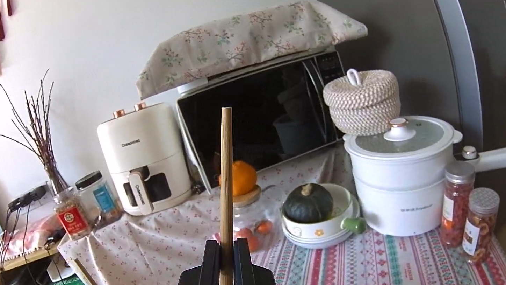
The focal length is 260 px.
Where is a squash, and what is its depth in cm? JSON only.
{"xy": [309, 203], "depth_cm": 49.4}
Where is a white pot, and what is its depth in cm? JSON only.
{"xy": [398, 165], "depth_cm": 36.0}
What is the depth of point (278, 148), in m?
0.68
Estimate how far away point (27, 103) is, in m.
0.76
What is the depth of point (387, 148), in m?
0.40
